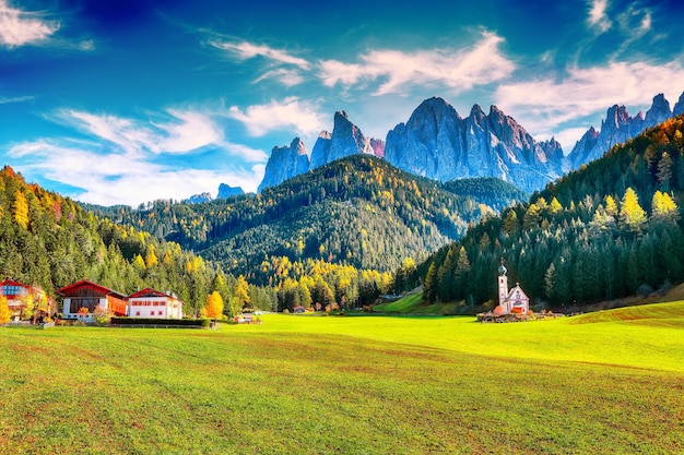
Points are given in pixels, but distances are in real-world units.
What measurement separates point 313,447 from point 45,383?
49.3ft

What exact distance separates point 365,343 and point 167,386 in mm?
26317

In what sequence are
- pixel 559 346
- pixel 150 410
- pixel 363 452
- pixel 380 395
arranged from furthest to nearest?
1. pixel 559 346
2. pixel 380 395
3. pixel 150 410
4. pixel 363 452

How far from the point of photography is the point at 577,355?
148 feet

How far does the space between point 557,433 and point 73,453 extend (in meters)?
18.5

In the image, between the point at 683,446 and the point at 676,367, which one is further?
the point at 676,367

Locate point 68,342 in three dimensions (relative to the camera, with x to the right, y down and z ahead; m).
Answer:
(-21.85, 9.16, 40.69)

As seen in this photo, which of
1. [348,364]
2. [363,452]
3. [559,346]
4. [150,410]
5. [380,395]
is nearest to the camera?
[363,452]

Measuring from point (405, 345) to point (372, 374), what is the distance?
695 inches

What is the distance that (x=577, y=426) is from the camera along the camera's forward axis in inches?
863

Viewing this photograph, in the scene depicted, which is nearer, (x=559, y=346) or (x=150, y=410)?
(x=150, y=410)

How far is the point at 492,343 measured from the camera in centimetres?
5531

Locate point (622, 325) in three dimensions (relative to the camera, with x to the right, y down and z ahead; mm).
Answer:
(33663, 11812, 61219)

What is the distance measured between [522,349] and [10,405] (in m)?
43.0

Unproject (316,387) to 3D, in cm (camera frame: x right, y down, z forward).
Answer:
(-143, 896, 2844)

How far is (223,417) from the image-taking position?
22391 mm

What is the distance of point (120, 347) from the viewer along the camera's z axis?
39469 millimetres

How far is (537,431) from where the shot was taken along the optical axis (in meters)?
21.3

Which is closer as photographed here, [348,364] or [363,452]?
[363,452]

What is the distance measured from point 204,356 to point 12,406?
17.3m

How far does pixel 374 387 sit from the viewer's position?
1130 inches

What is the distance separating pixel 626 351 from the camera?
44.7m

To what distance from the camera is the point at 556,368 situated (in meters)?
35.2
